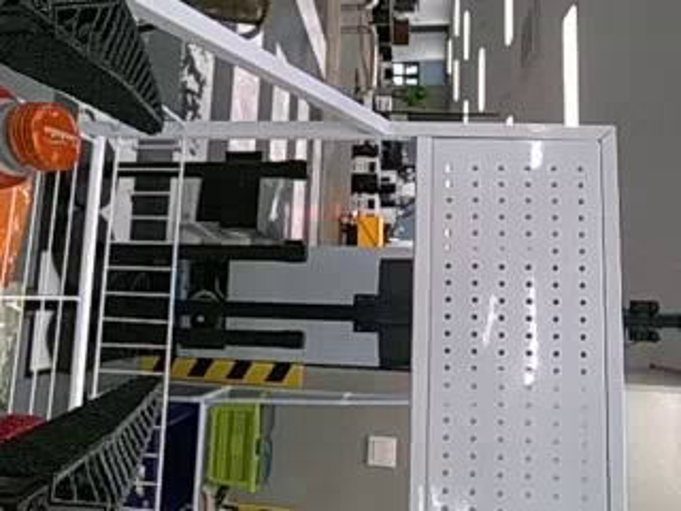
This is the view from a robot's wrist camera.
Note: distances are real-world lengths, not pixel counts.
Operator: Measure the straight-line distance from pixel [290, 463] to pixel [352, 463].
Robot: about 0.9 feet
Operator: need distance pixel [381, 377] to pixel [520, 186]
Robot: about 5.7 feet
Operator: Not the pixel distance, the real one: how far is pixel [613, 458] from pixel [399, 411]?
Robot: about 5.5 feet
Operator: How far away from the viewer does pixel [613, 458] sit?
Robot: about 1.3 feet
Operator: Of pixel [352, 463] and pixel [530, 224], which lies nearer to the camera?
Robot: pixel [530, 224]
